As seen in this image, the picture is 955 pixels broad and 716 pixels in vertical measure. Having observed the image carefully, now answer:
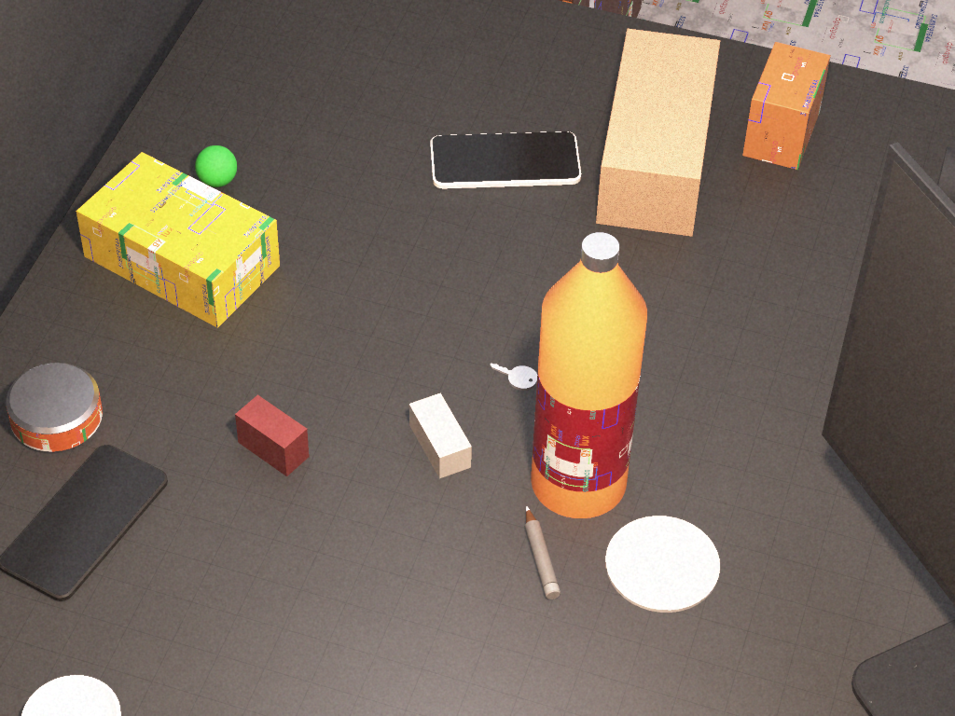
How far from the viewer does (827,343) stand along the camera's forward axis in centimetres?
202.4

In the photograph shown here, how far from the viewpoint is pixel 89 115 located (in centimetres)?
227.0

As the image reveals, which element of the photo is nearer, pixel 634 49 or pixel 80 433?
pixel 80 433

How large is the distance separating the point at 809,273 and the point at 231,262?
1.885ft

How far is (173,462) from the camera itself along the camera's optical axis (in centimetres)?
191.4

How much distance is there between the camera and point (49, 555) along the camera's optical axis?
183.4 cm

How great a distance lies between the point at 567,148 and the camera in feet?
7.159

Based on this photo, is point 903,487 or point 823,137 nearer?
point 903,487

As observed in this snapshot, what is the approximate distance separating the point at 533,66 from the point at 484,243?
27.4 cm

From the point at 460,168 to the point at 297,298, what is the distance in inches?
9.39

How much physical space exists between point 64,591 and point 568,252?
0.617 metres

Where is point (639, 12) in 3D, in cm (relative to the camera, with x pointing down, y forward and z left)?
(-58.0, 349.5, -27.2)

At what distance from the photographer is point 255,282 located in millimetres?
2046

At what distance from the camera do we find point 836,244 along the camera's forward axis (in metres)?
2.111

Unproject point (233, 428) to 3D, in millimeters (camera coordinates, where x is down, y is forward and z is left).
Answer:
(66, 1941, 227)

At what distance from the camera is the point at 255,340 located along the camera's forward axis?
2.012 meters

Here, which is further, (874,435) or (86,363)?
(86,363)
